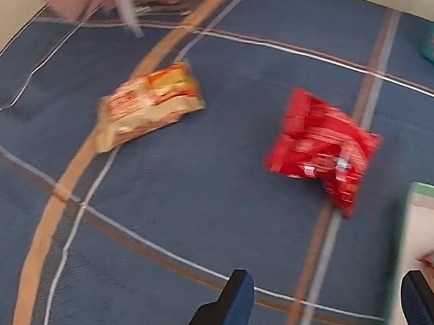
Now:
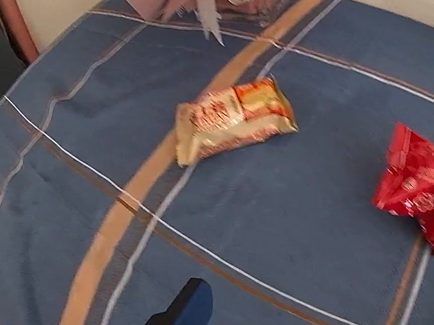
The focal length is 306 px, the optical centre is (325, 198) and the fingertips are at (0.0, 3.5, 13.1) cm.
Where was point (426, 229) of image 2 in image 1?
[332, 190]
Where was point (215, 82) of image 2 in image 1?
[136, 73]
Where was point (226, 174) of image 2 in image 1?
[142, 157]
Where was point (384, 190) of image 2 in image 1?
[280, 154]
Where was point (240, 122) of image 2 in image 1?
[151, 106]
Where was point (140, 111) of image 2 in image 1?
[71, 110]
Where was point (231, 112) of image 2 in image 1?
[143, 98]
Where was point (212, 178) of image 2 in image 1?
[130, 162]
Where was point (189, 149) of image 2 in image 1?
[107, 137]
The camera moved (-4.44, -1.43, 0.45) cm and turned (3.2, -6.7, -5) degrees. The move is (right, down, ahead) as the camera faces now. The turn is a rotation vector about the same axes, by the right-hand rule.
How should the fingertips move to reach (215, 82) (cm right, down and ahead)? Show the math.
Same point in image 1: (136, 73)
Lens distortion: too large to triangulate
Depth ≈ 28.3 cm
Right of the camera ≈ -11.3 cm
Down from the camera ≈ -11.9 cm
From the fingertips = (right, down, depth) - fingertips = (-11.3, -11.9, 28.3) - (0.0, 3.5, 13.1) = (-11.3, -15.4, 15.2) cm
Is that point where the fingertips would close? no
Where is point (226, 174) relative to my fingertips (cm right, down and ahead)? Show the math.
Same point in image 1: (142, 157)
Lens distortion: too large to triangulate
Depth ≈ 24.0 cm
Right of the camera ≈ -8.1 cm
Down from the camera ≈ -1.9 cm
From the fingertips = (right, down, depth) - fingertips = (-8.1, -1.9, 24.0) - (0.0, 3.5, 13.1) = (-8.1, -5.4, 10.9) cm
Is that point where the fingertips would close? no
